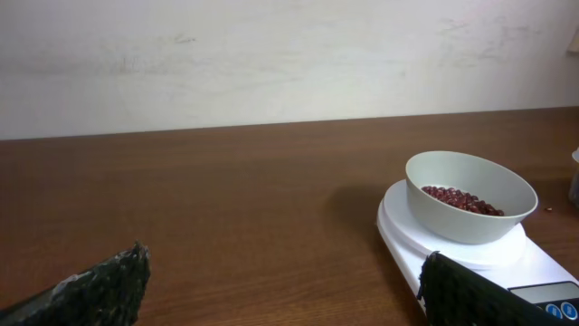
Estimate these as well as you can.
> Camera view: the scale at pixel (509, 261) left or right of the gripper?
right
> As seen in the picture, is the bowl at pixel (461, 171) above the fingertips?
yes
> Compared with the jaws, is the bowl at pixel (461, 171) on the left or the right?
right
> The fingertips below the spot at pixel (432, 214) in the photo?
yes
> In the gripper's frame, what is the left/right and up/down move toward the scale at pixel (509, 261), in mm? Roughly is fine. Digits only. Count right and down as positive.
216, 139
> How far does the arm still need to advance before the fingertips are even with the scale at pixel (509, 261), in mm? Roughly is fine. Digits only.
144
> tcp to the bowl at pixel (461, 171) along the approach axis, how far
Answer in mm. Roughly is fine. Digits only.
241
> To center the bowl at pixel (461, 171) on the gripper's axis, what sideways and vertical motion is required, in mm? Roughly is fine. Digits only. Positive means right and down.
207, 91
